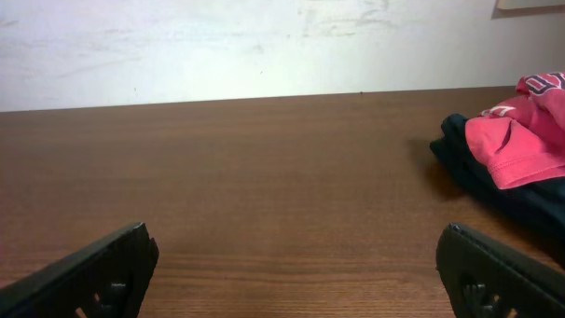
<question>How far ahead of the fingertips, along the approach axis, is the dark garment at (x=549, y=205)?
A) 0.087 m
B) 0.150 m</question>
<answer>B</answer>
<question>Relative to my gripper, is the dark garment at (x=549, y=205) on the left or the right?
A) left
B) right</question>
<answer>B</answer>
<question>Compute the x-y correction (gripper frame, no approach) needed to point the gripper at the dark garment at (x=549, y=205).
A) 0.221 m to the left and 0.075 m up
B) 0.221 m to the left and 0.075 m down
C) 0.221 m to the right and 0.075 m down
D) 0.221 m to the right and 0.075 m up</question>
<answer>C</answer>
